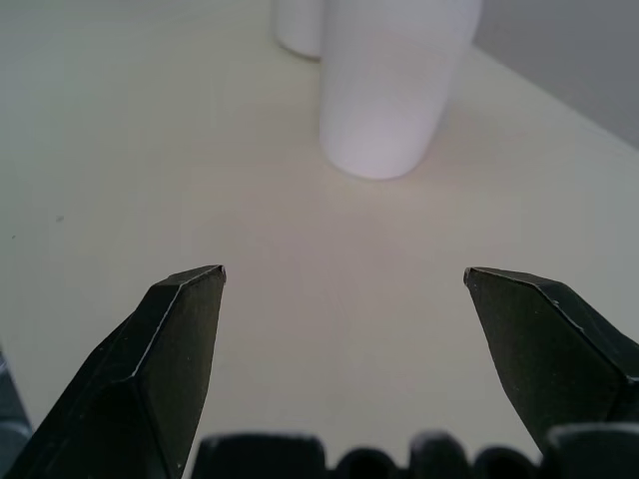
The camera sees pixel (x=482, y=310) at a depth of 0.095 m.
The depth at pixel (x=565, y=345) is 0.067 m.
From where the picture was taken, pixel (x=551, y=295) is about 0.072 m away.
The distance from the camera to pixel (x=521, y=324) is 0.078 m.
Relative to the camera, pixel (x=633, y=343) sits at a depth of 0.063 m.
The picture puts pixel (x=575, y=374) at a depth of 0.065 m.
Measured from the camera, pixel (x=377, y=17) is 0.179 m away.
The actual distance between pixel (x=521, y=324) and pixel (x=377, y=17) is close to 0.156 m.
